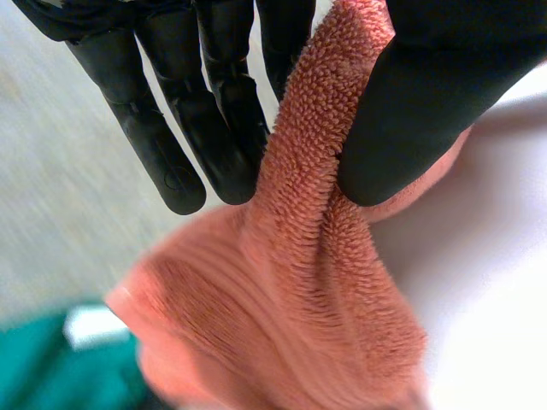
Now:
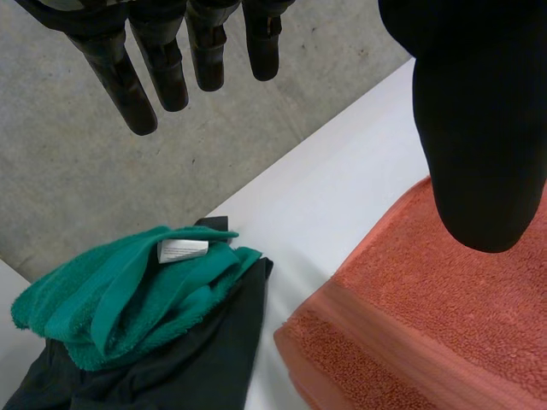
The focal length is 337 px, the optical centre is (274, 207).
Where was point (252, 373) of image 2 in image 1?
out of view
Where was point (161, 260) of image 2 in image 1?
[68, 342]
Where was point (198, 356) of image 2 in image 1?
out of view
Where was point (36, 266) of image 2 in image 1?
out of view
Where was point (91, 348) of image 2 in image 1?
out of view
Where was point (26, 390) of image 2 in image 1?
out of view
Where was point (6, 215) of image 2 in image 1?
out of view
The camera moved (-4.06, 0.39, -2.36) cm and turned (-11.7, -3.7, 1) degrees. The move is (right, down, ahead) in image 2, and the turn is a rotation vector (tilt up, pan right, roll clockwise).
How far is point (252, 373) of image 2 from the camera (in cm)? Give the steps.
In image 1: out of view, so can't triangulate
Depth ~ 26.1 cm
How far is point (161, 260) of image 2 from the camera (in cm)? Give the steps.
In image 1: (68, 342)
Lens distortion: small
Without the rotation = (68, 342) rotated by (11.7, 3.7, -1) degrees = (109, 267)
Disparity in x = 109 - 161 = -52 px
Pixels from centre = 109 - 274 = -165 px
Depth = (focal length * move right - pixels from centre * move ahead) / disparity = (337 * (-4.06) - (-165) * (-2.36)) / (-52) = (-1368.22 - 389.4) / (-52) = -1757.62 / (-52) = 33.8 cm
